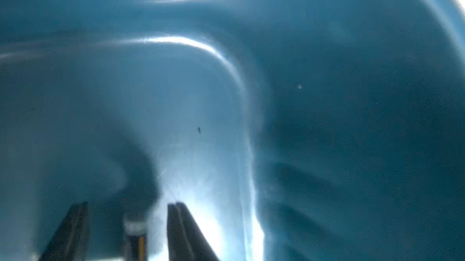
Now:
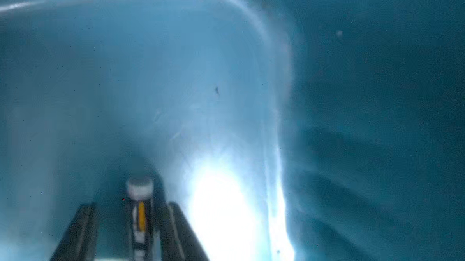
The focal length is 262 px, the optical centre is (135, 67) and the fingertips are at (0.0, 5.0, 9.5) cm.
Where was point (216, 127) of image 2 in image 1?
[198, 163]
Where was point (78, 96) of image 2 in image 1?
[70, 134]
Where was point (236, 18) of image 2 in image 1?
[216, 67]
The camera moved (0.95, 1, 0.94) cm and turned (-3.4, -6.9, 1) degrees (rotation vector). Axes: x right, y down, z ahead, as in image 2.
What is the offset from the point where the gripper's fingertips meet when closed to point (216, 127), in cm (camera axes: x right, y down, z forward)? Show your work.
Match in image 1: (198, 163)
Lens distortion: small, but non-square pixels can throw off triangulation
Estimated depth ~ 10.0 cm
Right of the camera ~ 3.1 cm
Down from the camera ~ 2.1 cm
From the fingertips = (right, down, depth) - fingertips = (3.1, 2.1, 10.0) - (0.0, 5.0, 9.5) = (3.1, -2.9, 0.5) cm
Between the fingers? no
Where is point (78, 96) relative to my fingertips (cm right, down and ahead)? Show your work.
Match in image 1: (70, 134)
Lens distortion: small
Corrected for the turn = (70, 134) rotated by (3.4, 6.9, -1) degrees = (104, 117)
Disparity in x = 104 - 78 = 26 px
Pixels from centre = 104 - 135 = -31 px
Depth = (focal length * move right - pixels from centre * move ahead) / disparity = (262 * 0.95 - (-31) * 0.94) / 26 = (248.9 - (-29.14)) / 26 = 278.04 / 26 = 10.7 cm
Right of the camera = (x - centre x) * depth / focal length = (78 - 135) * 10.7 / 262 = -2.3 cm
Down from the camera = (y - centre y) * depth / focal length = (96 - 67) * 10.7 / 262 = 1.2 cm
From the fingertips = (right, down, depth) - fingertips = (-2.3, 1.2, 10.7) - (0.0, 5.0, 9.5) = (-2.3, -3.8, 1.2) cm
Between the fingers? no
